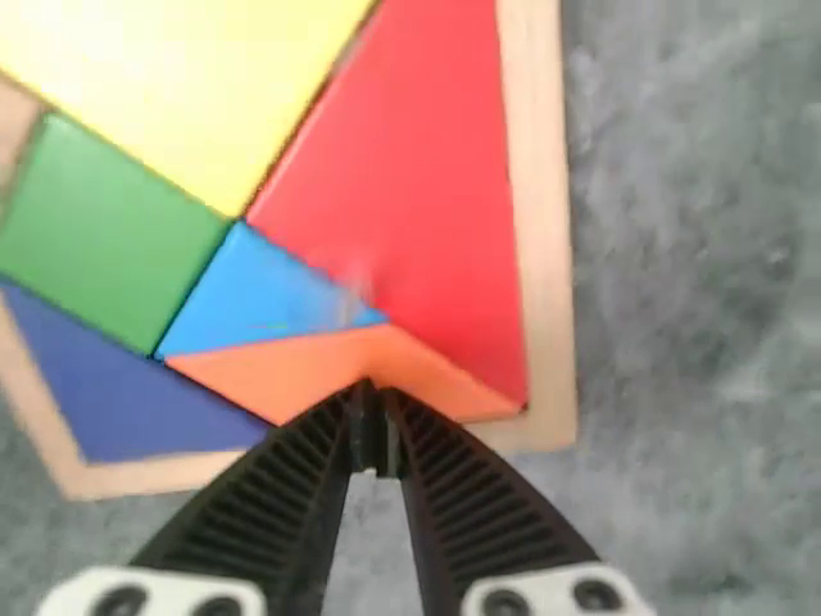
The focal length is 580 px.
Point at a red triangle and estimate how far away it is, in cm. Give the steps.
Location: (386, 195)
Edge pixels: (248, 217), (510, 196)
Size in pixels = √((510 − 248)² + (217 − 196)²) = 263 px
Actual size ≈ 5.1 cm
Depth = focal length × actual size ÷ size in pixels = 580 × 5.1 ÷ 263 = 11.2 cm
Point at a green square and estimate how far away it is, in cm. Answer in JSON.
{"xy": [100, 236], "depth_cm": 11.2}
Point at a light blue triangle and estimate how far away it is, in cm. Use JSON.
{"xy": [254, 294], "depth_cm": 11.9}
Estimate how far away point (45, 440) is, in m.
0.14
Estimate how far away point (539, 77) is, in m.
0.10
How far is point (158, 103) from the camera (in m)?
0.10
